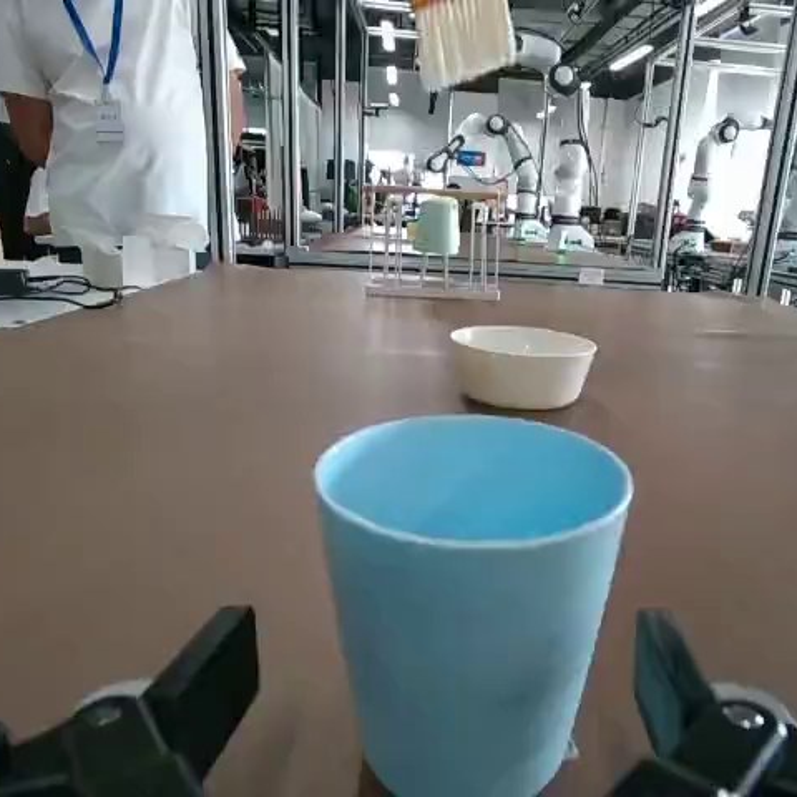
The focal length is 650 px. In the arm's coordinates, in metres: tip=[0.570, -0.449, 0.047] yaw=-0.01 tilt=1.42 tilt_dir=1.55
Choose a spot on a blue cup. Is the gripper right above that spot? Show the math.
Blue cup: pixel (472, 527)
Where the gripper would land: (444, 782)
Offset right in the image ≈ 0.004 m
Offset up in the image ≈ 0.042 m
Image right, in the arm's axes = (cos(yaw), sin(yaw)) = (cos(-0.01), sin(-0.01)) = (1.000, -0.010)
Image up, in the arm's axes = (-sin(yaw), cos(yaw)) = (0.010, 1.000)
Move = offset right * image right + offset up * image up = 0.004 * (1.000, -0.010) + 0.042 * (0.010, 1.000) = (0.004, 0.042) m
Goal = tip + move = (0.570, -0.449) + (0.004, 0.042) = (0.574, -0.407) m
Distance to move = sqrt(0.004^2 + 0.042^2) = 0.042 m
Lined up (within 0.02 m)? 0.042 >= 0.02, so no
